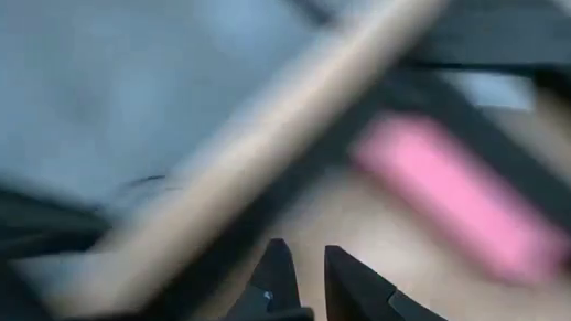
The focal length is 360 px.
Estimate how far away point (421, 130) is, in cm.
13.9
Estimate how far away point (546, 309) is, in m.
0.143
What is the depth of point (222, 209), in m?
0.133
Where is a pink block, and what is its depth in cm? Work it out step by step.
Position in the image: (427, 168)
Edges: (374, 123), (553, 274)
Span in the image = √((553 − 374)² + (274 − 123)²) = 234 px
Actual span ≈ 9.6 cm
Depth = focal length × actual span / span in the image = 360 × 9.6 / 234 = 14.8 cm
